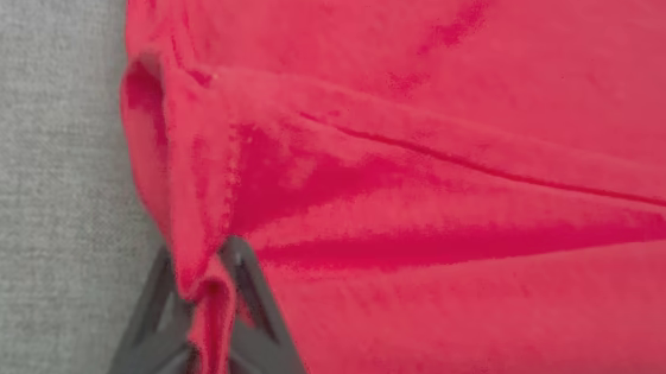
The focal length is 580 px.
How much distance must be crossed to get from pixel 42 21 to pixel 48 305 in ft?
0.251

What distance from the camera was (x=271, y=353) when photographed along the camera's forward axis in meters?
0.076

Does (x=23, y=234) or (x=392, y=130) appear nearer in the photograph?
(x=23, y=234)

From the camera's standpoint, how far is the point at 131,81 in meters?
0.133

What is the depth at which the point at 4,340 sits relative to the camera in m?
0.101

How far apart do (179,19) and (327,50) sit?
41 millimetres

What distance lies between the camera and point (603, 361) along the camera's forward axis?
0.140 metres

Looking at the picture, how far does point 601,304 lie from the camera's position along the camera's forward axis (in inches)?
5.80

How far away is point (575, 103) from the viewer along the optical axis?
0.187m

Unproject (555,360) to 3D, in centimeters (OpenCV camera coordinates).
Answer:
(4.8, 3.9, 13.7)

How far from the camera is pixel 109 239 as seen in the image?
0.386 ft

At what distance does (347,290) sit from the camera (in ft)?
0.423

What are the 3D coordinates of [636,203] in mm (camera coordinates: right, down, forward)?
(79, 5, 170)

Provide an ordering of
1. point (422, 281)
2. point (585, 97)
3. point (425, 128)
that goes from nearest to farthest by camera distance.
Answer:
1. point (422, 281)
2. point (425, 128)
3. point (585, 97)

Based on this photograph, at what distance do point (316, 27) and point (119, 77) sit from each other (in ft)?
0.194

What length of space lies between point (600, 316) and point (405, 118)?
0.213ft

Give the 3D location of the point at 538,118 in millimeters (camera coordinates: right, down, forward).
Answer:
(57, -19, 180)

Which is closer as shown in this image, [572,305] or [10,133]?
[10,133]

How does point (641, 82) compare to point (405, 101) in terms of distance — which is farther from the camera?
point (641, 82)

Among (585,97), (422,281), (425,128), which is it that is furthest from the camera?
(585,97)

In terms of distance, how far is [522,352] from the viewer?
135 mm

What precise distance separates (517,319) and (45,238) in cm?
10.5

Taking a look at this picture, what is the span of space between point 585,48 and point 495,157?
6.7cm
